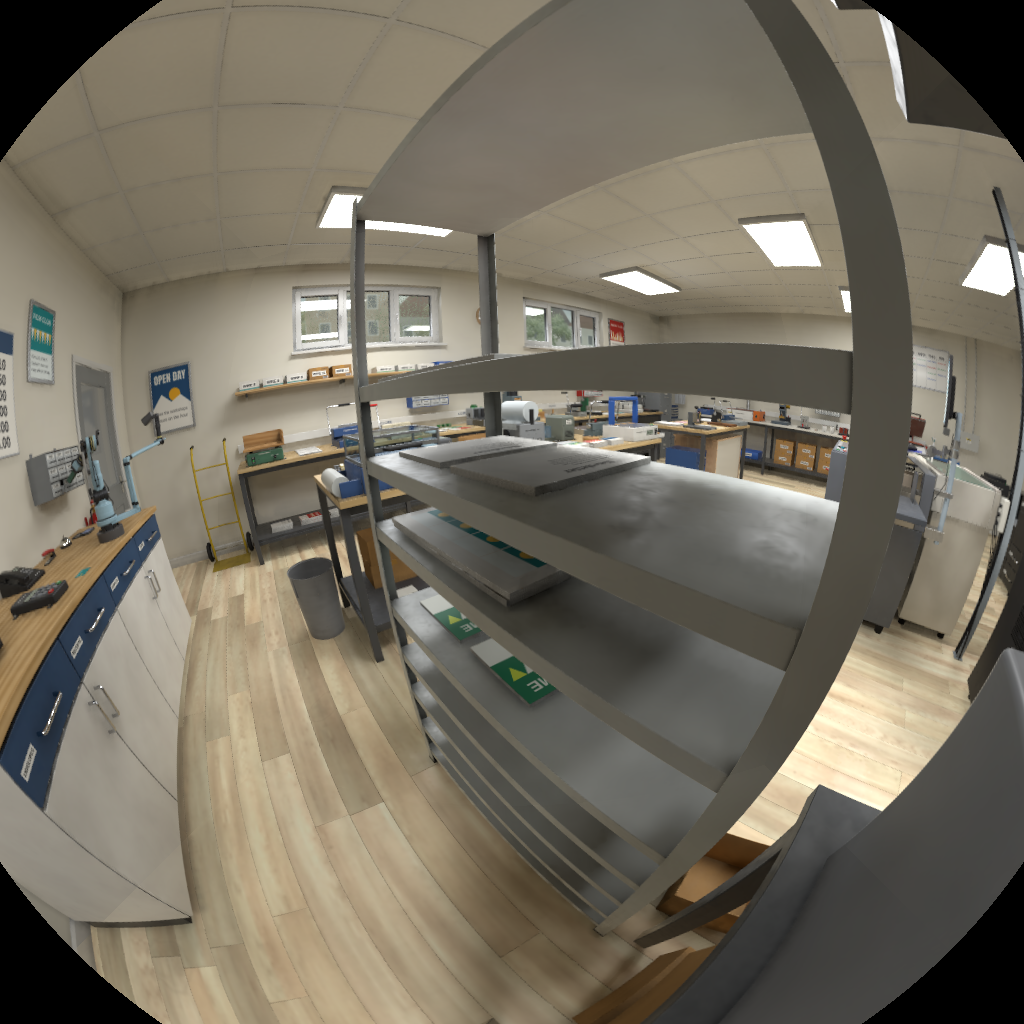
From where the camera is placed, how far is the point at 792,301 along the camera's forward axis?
3847 mm

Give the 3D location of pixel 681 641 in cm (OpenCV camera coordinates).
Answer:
(21.7, 16.6, 42.5)

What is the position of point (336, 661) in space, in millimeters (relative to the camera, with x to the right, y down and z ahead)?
(-936, 797, 1735)

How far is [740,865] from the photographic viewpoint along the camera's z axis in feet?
2.033

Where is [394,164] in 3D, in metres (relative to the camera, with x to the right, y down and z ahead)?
(-0.216, -0.640, 0.452)

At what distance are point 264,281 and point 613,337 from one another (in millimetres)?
5335

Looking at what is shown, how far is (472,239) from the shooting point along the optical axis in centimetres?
296.3

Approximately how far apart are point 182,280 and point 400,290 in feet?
8.055

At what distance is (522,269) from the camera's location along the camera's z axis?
4.001 m

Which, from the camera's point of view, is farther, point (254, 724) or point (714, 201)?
point (714, 201)

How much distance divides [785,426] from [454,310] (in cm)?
517.6

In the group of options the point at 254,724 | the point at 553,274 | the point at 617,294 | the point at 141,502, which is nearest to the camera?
the point at 254,724

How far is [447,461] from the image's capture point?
674 millimetres

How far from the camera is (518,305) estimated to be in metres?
4.552

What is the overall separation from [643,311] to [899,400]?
7.595 metres

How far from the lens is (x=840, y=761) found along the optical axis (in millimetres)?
842

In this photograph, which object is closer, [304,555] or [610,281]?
[304,555]

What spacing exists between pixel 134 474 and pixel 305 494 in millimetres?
1931

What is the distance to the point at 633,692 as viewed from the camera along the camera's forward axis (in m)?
0.354

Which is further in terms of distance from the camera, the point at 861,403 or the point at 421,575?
the point at 421,575

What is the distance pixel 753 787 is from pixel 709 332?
24.870ft

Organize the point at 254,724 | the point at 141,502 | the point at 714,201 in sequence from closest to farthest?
the point at 254,724
the point at 714,201
the point at 141,502

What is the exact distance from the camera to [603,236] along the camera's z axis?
9.424 ft
